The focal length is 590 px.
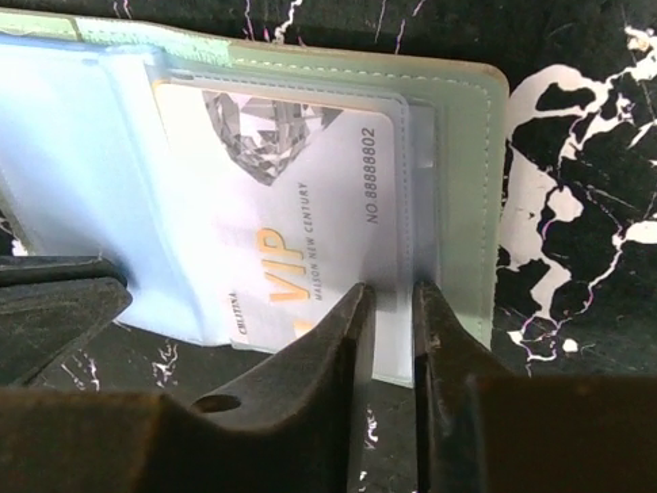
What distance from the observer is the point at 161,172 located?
158mm

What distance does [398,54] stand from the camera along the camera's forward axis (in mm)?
115

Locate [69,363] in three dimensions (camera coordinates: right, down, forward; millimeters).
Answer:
(-108, 50, 271)

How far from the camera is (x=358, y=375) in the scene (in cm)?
11.1

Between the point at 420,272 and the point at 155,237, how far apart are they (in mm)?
78

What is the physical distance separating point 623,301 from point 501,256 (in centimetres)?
3.0

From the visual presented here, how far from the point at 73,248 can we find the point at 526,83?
146mm

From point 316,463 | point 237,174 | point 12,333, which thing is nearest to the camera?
point 316,463

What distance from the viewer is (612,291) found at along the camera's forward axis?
0.13 m

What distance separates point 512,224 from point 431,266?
23 millimetres

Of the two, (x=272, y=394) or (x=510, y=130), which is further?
(x=510, y=130)

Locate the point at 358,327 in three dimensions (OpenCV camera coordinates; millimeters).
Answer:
(6, 15, 113)

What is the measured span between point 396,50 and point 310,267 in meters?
0.06

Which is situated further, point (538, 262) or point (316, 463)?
point (538, 262)

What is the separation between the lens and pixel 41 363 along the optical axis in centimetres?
18.1

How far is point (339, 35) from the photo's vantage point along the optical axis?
4.71 inches

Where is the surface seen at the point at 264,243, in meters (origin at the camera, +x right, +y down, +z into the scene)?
(-0.016, -0.001, 0.157)

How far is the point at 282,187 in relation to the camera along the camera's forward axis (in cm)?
14.2

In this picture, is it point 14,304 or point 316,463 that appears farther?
point 14,304

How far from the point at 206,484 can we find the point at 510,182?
3.82 inches

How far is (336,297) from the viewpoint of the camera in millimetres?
159

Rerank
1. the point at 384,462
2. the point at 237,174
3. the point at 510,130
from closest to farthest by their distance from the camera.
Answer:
the point at 510,130 → the point at 237,174 → the point at 384,462

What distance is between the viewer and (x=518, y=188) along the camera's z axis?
0.403ft
